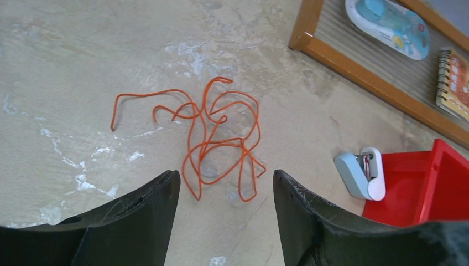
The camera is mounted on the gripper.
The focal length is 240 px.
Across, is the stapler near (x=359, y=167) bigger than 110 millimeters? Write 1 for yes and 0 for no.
0

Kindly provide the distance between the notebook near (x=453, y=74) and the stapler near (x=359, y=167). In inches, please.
My estimate is 9.6 inches.

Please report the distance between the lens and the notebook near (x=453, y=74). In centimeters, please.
That's 36.6 centimeters.

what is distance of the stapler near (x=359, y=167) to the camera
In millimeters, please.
Depth: 286 millimeters.

